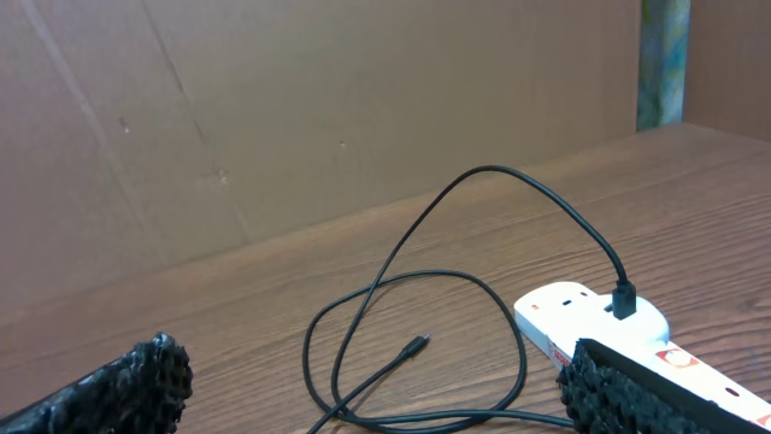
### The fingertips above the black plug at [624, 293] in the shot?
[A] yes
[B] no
[B]

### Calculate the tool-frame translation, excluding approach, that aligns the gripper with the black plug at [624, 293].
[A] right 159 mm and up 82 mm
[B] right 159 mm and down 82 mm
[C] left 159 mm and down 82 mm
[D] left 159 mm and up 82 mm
[B]

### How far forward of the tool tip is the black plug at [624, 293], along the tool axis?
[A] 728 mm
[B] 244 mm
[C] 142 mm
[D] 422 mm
[C]

